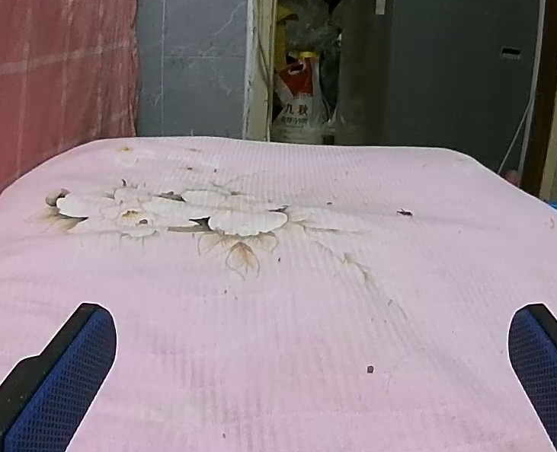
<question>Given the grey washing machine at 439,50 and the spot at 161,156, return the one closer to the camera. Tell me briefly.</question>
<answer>Should be the spot at 161,156.</answer>
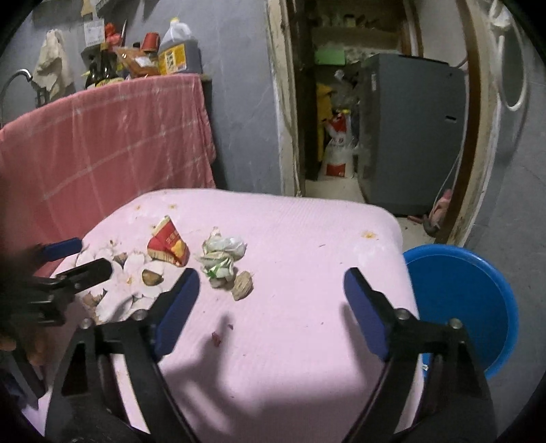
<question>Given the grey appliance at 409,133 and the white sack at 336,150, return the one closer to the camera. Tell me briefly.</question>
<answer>Should be the grey appliance.</answer>
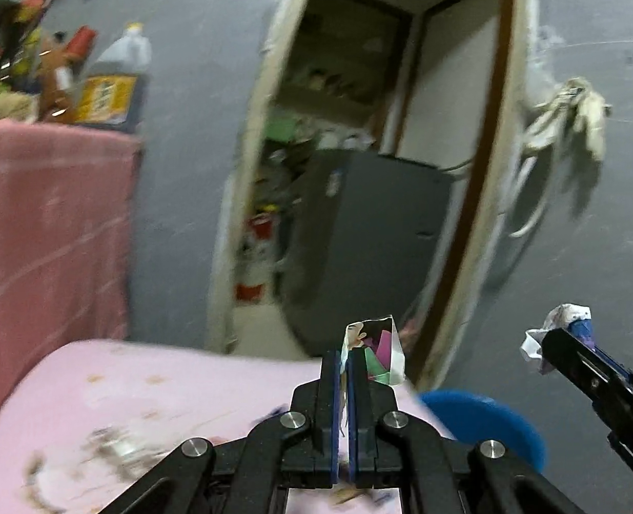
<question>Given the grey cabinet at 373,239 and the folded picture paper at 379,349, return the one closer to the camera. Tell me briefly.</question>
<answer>Should be the folded picture paper.</answer>
